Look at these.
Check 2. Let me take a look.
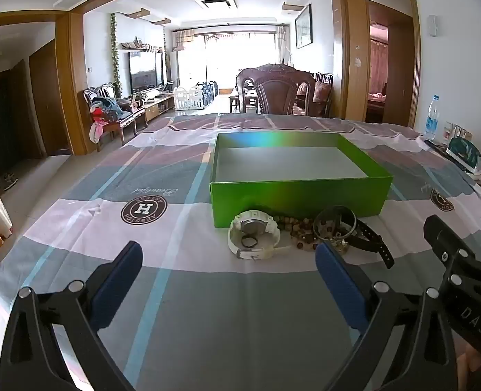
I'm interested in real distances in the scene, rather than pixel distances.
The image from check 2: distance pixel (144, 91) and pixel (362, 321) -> roughly 468.3 centimetres
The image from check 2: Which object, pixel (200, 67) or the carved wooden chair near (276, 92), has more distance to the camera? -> pixel (200, 67)
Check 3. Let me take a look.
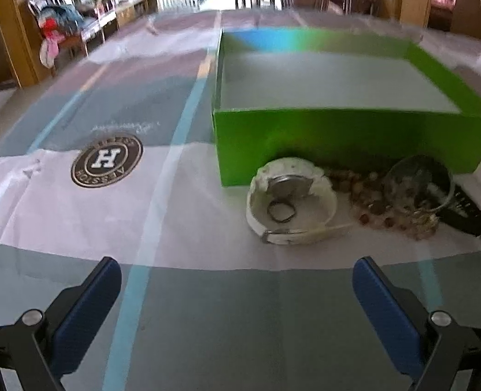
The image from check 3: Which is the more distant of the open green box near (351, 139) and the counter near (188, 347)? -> the open green box
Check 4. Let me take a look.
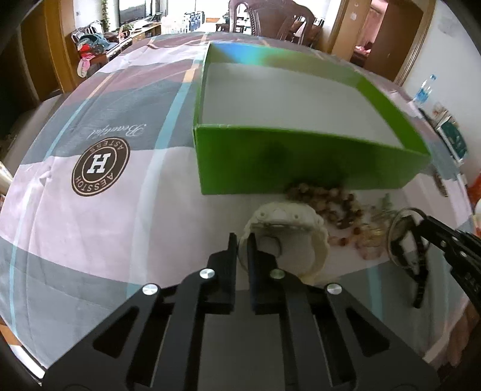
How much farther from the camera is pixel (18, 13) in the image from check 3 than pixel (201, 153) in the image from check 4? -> 166.3 centimetres
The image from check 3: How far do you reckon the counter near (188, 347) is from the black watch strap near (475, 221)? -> roughly 23.9 centimetres
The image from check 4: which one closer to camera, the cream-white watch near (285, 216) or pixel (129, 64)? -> the cream-white watch near (285, 216)
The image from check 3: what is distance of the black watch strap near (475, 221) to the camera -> roughly 17.8 centimetres
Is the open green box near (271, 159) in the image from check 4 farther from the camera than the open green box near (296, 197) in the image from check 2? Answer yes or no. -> no
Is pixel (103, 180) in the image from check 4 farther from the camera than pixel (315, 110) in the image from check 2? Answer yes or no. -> no
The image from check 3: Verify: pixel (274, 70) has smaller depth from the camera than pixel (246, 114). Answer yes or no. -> no
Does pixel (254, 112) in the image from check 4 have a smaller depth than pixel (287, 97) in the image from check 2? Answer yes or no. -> yes
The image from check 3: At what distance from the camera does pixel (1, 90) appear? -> roughly 249.3 centimetres
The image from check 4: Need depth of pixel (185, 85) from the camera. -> roughly 25.1 centimetres
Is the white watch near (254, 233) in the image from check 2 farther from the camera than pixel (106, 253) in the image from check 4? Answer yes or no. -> yes
